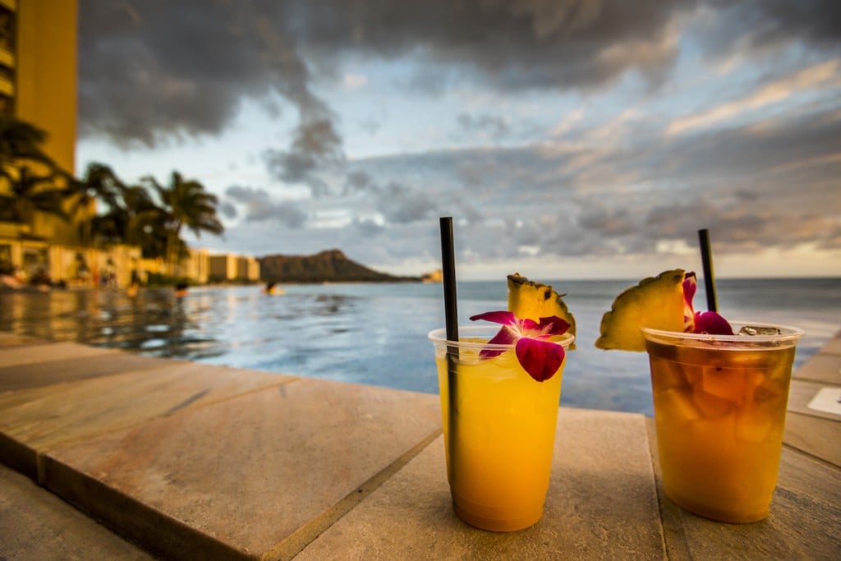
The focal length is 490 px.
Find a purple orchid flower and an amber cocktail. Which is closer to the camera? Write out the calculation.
Purple orchid flower: at (528, 342), depth ≈ 26.7 cm
Amber cocktail: at (722, 416), depth ≈ 29.6 cm
Compare the depths: 26.7 < 29.6
Closer: purple orchid flower
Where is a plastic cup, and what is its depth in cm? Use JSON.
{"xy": [494, 430], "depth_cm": 28.9}
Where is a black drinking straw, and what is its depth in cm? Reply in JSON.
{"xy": [451, 327], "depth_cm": 29.7}
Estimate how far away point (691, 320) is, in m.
0.320
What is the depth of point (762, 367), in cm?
28.9
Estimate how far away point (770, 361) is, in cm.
28.9
